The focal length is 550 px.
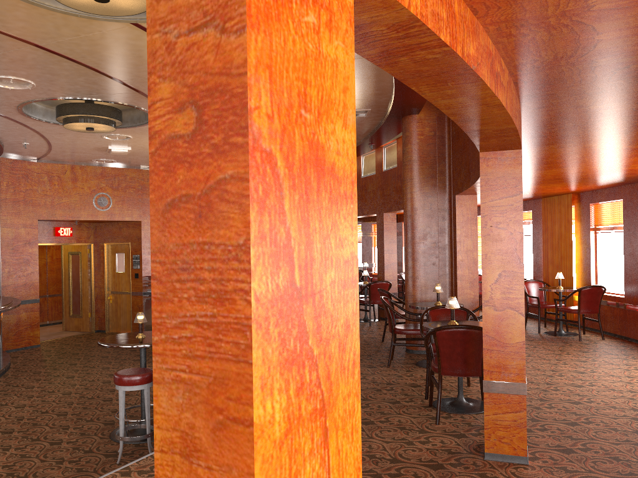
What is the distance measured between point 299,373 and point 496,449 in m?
3.11

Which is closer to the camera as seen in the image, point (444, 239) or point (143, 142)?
point (444, 239)

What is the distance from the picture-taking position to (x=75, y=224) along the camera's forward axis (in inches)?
469

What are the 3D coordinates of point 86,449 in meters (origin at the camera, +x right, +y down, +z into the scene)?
(-2.14, 1.88, 5.11)

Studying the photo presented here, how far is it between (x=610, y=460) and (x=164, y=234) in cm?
368

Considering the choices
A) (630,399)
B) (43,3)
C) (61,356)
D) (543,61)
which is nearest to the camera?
(543,61)

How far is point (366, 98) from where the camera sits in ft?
21.7

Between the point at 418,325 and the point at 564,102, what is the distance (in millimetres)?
4048

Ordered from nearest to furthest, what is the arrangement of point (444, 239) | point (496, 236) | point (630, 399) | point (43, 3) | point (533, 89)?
point (533, 89) → point (496, 236) → point (43, 3) → point (630, 399) → point (444, 239)

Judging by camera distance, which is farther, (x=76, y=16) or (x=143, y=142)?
(x=143, y=142)

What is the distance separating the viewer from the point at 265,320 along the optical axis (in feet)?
3.09

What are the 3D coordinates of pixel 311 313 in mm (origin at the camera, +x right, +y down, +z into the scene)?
(-15, 127, 1048)

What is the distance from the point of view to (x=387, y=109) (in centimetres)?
719

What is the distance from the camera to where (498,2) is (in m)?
1.84

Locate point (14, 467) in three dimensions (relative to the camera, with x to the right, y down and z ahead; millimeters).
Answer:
(-2595, 1887, 4710)

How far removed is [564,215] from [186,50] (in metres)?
9.56

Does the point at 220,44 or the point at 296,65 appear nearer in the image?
the point at 220,44

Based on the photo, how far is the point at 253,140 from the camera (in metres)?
0.92

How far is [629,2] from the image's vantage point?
6.11 ft

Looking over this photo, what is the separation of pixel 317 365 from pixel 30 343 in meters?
11.0

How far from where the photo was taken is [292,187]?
101 cm

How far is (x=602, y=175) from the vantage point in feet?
22.1

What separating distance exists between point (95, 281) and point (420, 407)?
954cm
